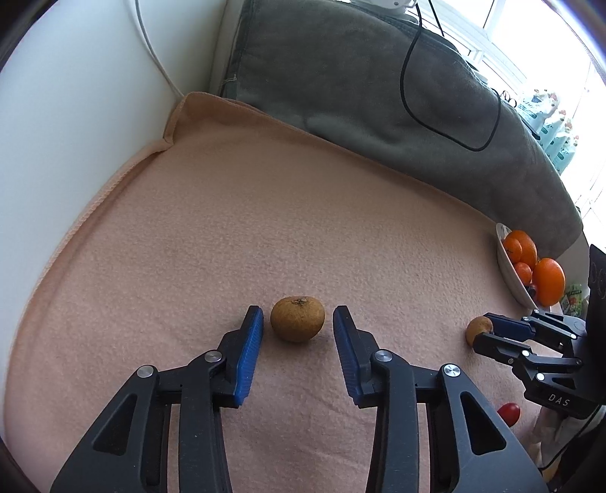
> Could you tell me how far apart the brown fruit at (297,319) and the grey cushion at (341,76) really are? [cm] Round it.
26 cm
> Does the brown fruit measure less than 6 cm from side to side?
yes
